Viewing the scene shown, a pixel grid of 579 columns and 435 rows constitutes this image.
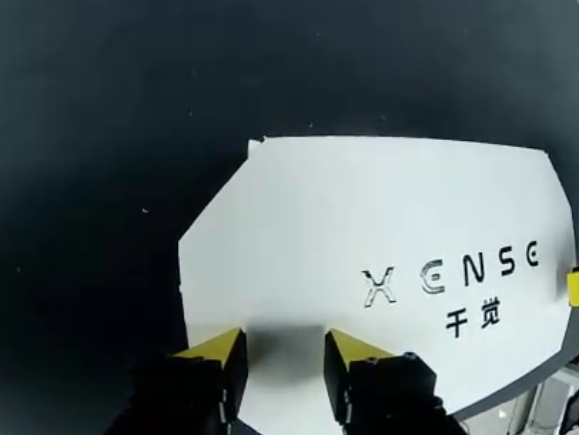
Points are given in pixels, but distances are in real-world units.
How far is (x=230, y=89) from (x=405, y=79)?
11.4cm

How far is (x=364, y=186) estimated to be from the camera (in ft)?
0.400

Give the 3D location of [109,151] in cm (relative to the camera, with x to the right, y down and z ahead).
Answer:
(-10.3, -3.8, 14.7)

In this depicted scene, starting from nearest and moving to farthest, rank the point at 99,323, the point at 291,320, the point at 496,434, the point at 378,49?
the point at 291,320 < the point at 99,323 < the point at 378,49 < the point at 496,434

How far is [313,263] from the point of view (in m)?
0.116

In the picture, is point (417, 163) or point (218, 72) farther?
point (218, 72)

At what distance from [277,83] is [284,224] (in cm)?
9.3

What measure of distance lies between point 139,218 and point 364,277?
11.8 centimetres

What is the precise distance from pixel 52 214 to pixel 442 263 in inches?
8.43

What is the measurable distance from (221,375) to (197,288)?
1.86 inches

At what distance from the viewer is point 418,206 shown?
12.5 centimetres

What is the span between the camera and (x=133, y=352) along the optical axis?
0.469 ft

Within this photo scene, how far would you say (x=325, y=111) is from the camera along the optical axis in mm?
166

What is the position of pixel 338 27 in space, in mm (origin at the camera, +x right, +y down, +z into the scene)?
(33, -127, 171)

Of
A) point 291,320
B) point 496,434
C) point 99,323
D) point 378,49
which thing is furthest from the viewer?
point 496,434

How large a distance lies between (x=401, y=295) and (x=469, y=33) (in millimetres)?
232

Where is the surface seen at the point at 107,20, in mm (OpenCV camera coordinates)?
(-127, -139, 148)

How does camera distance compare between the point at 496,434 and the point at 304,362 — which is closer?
the point at 304,362

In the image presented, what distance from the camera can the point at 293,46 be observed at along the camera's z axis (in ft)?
0.542

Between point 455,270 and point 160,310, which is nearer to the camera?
point 455,270

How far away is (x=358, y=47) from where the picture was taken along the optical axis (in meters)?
0.172

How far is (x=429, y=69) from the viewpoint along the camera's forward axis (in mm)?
179

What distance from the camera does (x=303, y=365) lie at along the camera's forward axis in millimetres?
116
